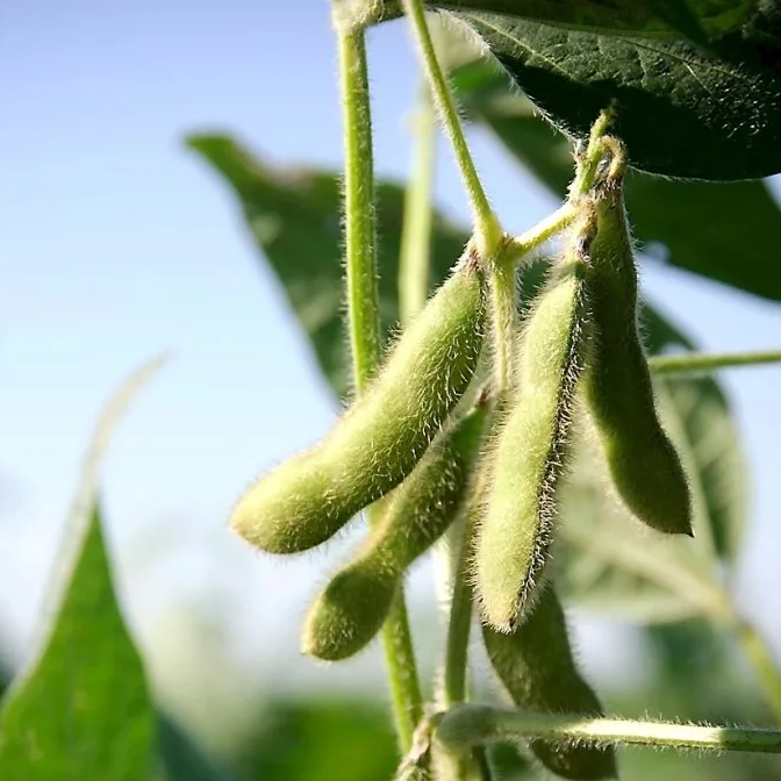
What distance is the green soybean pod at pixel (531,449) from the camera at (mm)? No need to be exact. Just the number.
217
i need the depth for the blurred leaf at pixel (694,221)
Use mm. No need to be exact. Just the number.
301
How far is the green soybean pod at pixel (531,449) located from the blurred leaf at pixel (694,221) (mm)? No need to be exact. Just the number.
97
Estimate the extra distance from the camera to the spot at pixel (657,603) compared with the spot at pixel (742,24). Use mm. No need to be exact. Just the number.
155
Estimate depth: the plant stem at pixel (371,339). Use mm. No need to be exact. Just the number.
237
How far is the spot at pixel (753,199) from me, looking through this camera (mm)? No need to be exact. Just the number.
305
